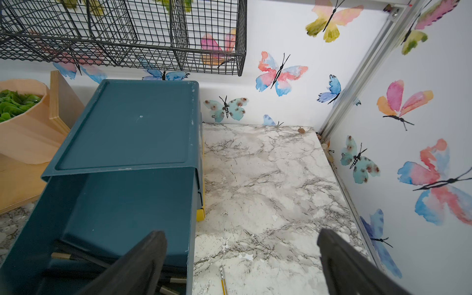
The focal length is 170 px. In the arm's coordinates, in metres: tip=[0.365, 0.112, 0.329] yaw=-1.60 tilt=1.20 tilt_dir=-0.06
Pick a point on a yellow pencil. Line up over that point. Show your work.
Yellow pencil: at (223, 281)
Spot straight below the gripper: (223, 287)
Gap right in the image ≈ 0.001 m
Gap up in the image ≈ 0.009 m
Image right, in the arm's axes = (cos(yaw), sin(yaw)) = (cos(-1.60), sin(-1.60)) = (-0.029, -1.000)
Image up, in the arm's axes = (-sin(yaw), cos(yaw)) = (1.000, -0.029)
Move = gap right × image right + gap up × image up = 0.001 × (-0.029, -1.000) + 0.009 × (1.000, -0.029) = (0.009, -0.001) m
Goal = tip + move = (0.365, 0.112) + (0.009, -0.001) = (0.374, 0.111) m
Length of the move = √(0.009² + (-0.001)²) = 0.009 m
Lined up to begin with (within 0.02 m)? 0.009 < 0.02, so yes
